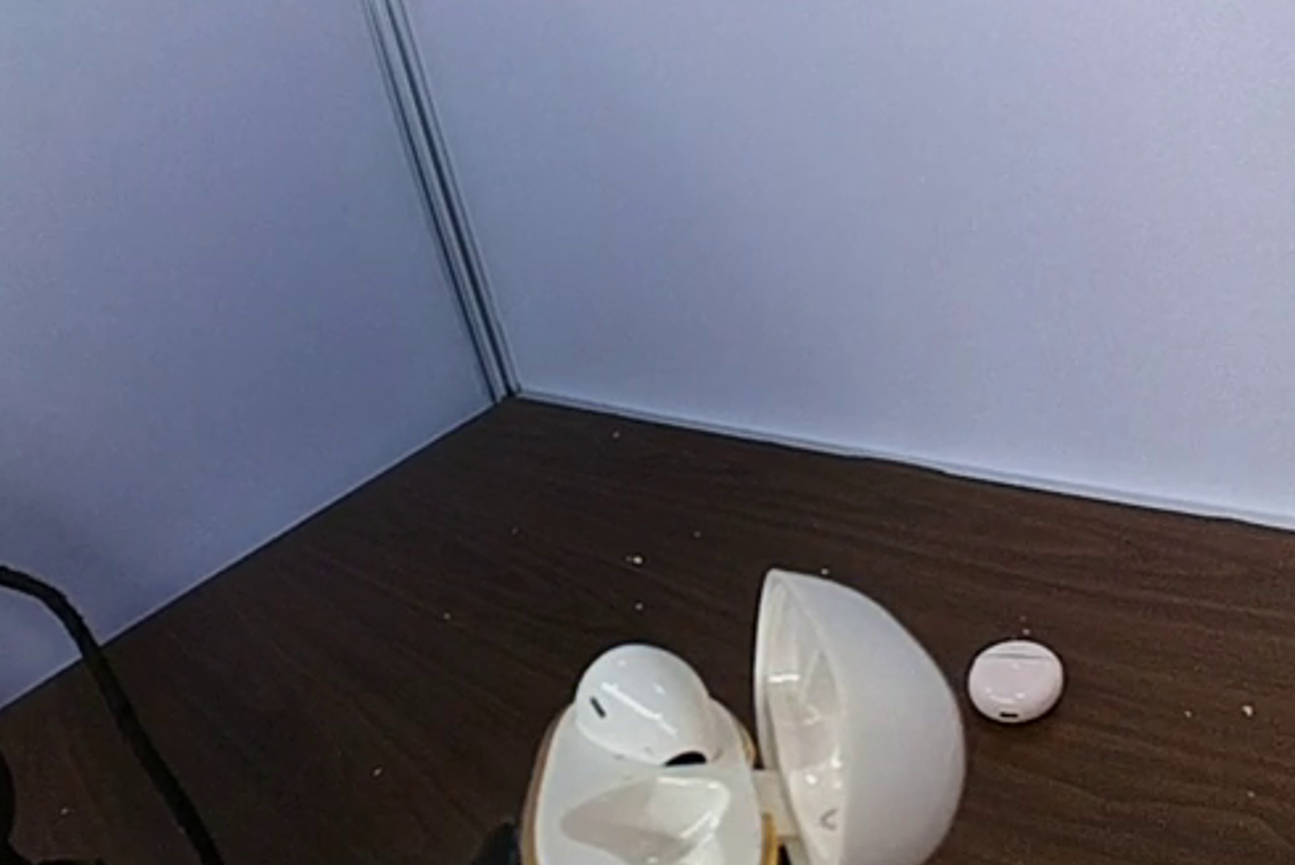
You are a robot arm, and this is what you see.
In reality, the white earbud at pixel (646,704) is 1.5 cm wide.
The camera sees the white earbud at pixel (646,704) at a depth of 8.8 cm.
The charging case at pixel (651,863) lies at a distance from the white earbud at pixel (646,704) of about 2.0 cm.
